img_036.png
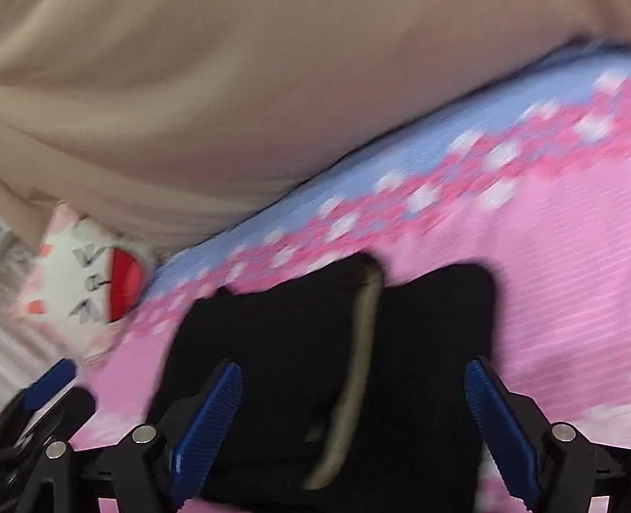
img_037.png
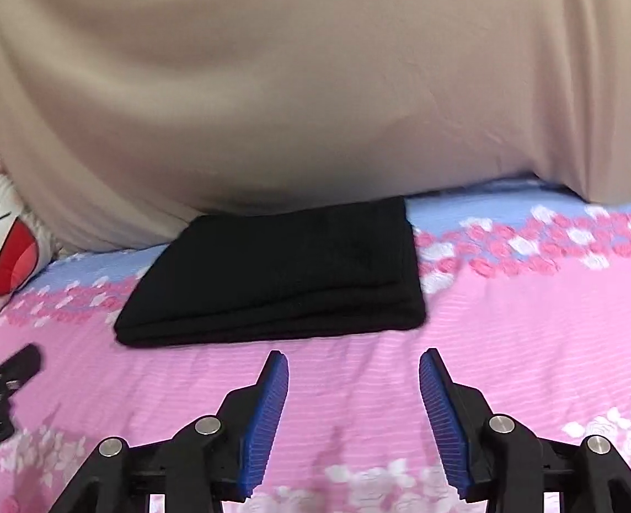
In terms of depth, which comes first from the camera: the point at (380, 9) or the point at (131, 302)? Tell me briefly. Closer: the point at (380, 9)
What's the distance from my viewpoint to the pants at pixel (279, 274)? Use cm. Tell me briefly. About 28.3 cm.
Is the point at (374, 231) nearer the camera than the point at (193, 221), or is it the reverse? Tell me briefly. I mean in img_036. The point at (374, 231) is in front.
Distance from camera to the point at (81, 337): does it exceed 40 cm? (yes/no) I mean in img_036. yes
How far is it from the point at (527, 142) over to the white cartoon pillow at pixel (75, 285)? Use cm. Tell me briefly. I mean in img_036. 90.6 cm
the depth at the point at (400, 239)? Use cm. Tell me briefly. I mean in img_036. 30.6 cm from the camera.
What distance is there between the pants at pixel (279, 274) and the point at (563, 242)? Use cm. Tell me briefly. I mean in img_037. Close to 31.5 cm.
